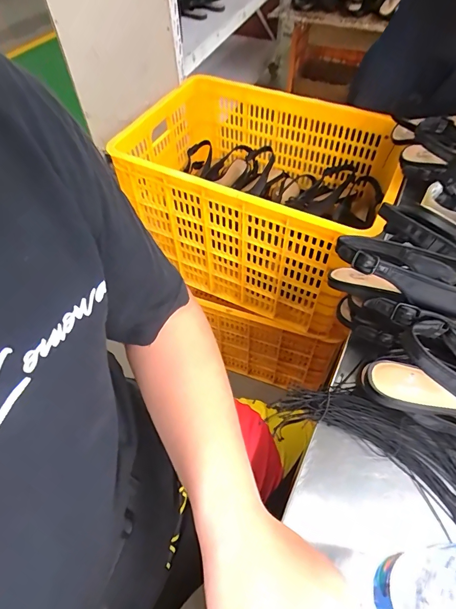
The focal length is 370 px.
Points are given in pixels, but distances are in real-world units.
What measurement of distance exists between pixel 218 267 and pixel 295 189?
35.9cm

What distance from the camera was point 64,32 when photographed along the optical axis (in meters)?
1.487

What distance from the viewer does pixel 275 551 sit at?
26.4 cm

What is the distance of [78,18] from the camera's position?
1.447 m

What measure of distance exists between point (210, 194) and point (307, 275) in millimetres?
274

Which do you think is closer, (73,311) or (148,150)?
(73,311)

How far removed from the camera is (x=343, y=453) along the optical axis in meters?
0.428

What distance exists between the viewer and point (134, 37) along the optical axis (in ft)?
4.590

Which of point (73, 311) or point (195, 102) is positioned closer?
point (73, 311)

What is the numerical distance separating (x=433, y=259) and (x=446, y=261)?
0.55 inches

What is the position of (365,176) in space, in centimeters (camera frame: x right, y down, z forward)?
(37.5, -34.9, 100.9)

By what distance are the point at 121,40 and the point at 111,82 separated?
159 millimetres

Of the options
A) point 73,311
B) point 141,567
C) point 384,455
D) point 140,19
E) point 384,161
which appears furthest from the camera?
point 140,19

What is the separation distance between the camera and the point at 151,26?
4.452ft

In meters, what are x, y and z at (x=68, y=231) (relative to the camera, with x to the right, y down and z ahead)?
(-0.096, -0.044, 0.222)

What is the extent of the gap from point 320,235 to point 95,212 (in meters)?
0.539

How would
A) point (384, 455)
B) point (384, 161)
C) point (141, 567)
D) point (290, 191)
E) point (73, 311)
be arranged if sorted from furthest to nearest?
point (290, 191) → point (384, 161) → point (384, 455) → point (141, 567) → point (73, 311)

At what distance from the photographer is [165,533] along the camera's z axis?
1.371 feet

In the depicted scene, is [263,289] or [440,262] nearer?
[440,262]

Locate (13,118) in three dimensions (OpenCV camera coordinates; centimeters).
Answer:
(-11.4, -9.8, 19.6)

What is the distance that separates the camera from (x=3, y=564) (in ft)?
0.720

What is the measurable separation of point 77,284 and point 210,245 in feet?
2.295

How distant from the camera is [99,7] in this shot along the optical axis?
4.580ft
